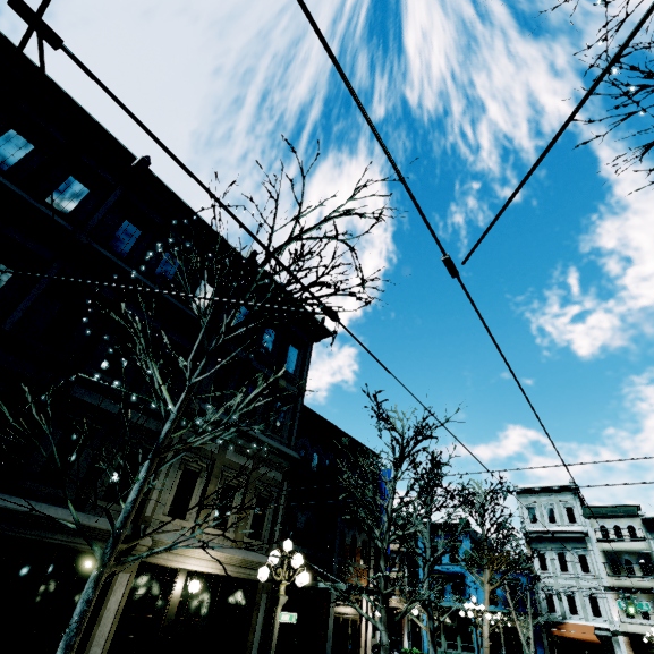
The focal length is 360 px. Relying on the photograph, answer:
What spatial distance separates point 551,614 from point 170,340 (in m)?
37.8

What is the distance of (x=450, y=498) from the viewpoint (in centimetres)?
1726

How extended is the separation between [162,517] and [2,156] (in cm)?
1075

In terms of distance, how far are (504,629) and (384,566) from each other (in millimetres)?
30888

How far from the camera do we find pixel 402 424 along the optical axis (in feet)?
49.3

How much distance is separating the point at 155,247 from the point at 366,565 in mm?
16964

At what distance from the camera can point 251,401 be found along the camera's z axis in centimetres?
1419

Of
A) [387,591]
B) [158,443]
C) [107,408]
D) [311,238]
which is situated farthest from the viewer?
[387,591]

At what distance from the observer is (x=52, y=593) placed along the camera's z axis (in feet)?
26.6

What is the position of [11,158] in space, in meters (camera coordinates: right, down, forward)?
(-8.65, -4.62, 10.28)

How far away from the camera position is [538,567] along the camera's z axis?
31819mm

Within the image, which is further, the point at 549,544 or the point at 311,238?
the point at 549,544

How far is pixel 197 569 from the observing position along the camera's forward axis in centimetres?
1035

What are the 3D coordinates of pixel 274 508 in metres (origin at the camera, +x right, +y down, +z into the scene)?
(-1.95, 6.80, 13.47)

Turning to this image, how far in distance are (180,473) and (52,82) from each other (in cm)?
1222

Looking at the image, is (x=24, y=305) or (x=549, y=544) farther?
(x=549, y=544)

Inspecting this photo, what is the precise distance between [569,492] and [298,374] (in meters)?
31.9

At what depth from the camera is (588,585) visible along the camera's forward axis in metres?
29.0

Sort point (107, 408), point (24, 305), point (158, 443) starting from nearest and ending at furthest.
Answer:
point (158, 443) → point (24, 305) → point (107, 408)

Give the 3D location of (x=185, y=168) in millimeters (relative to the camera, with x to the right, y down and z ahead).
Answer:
(-1038, -1161, 2714)

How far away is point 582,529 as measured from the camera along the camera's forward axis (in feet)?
102

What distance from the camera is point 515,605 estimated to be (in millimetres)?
31057

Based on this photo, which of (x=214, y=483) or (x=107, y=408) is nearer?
(x=107, y=408)
